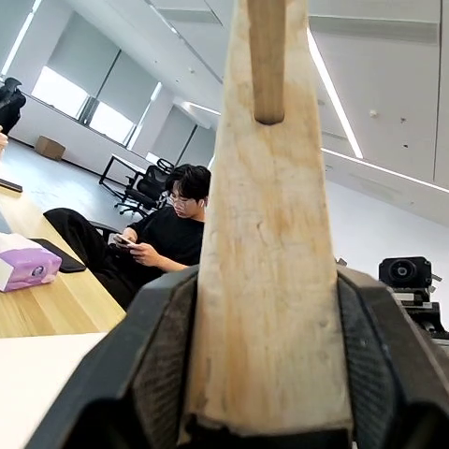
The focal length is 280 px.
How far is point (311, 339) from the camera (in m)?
0.077
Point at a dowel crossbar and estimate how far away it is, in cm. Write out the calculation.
Location: (267, 56)
Opposite edges: (251, 62), (284, 62)
Size in the image = 284 − 251 = 33 px
Real size ≈ 1.1 cm
Depth = focal length × real size / size in the image = 280 × 1.1 / 33 = 9.3 cm
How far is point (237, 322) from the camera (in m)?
0.080
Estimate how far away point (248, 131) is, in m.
0.104
